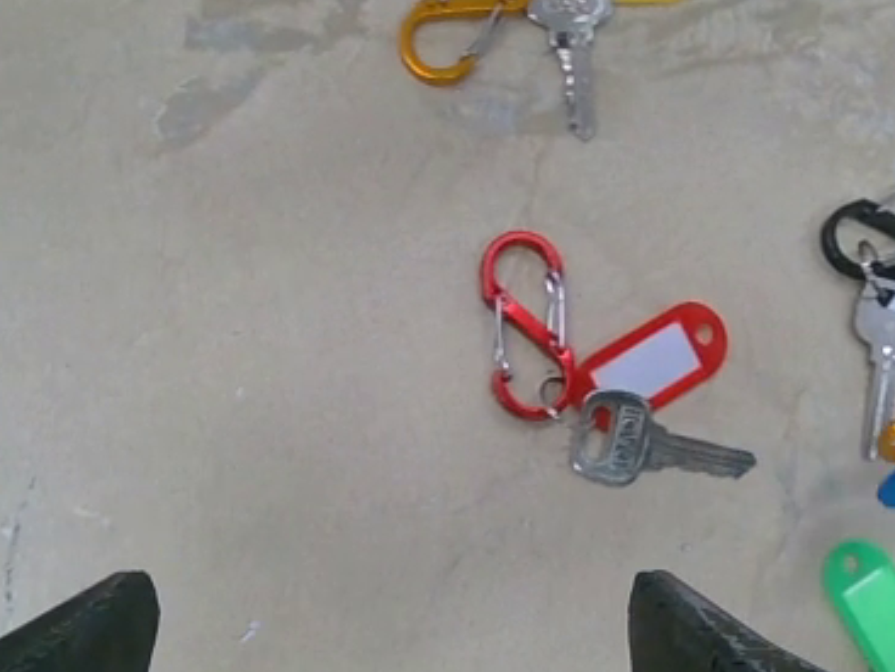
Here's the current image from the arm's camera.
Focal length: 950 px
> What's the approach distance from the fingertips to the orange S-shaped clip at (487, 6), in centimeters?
Roughly 18.0 cm
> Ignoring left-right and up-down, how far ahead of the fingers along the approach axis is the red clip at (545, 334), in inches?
Roughly 4.2 in
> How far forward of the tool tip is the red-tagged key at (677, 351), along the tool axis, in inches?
Roughly 4.3 in
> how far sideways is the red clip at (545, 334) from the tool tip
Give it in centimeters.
3.6 cm to the right
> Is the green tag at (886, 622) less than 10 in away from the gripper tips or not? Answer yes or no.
Yes
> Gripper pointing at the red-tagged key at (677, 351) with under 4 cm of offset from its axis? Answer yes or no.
No
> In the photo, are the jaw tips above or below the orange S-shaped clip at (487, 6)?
Below
